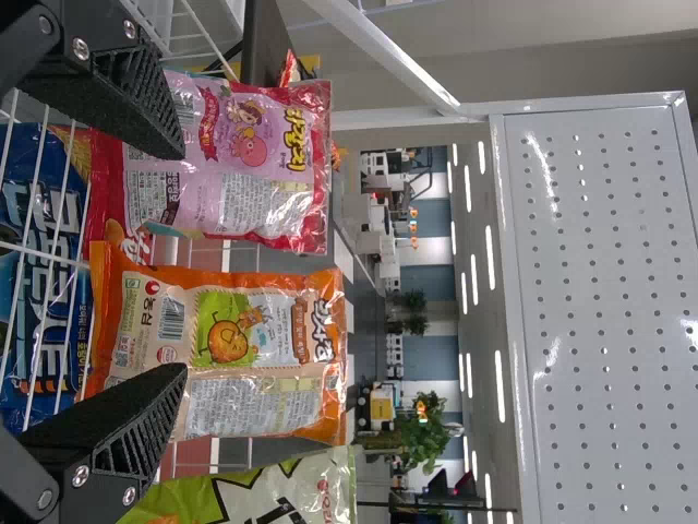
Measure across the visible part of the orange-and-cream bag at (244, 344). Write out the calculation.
Physical size ≈ 21.4 cm
Opposite edges: (93, 339), (345, 348)
Apparent size = √((345 − 93)² + (348 − 339)²) = 252 px
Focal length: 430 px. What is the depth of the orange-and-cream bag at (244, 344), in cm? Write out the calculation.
Distance from the camera = focal length × physical size / apparent size = 430 × 21.4 / 252 = 36.5 cm
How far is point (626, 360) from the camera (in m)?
0.37
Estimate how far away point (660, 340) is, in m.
0.37
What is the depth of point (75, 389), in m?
0.38
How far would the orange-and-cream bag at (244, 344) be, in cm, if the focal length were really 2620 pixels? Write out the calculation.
Distance from the camera = focal length × physical size / apparent size = 2620 × 21.4 / 252 = 222.5 cm
